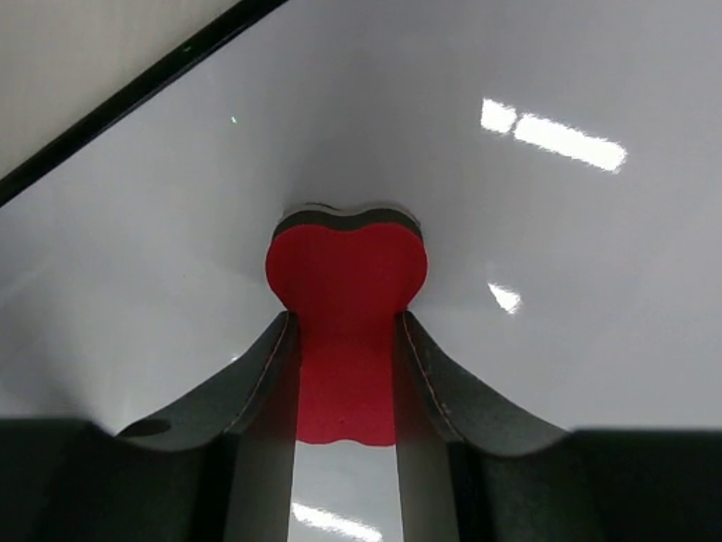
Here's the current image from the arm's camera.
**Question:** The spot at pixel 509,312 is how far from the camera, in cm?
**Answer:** 16.2

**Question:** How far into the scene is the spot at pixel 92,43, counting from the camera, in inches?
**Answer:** 5.3

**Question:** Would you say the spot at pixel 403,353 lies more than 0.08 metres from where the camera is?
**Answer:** yes

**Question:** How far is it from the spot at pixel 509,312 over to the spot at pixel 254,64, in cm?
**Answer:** 9.9

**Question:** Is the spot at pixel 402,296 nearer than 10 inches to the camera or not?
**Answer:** yes

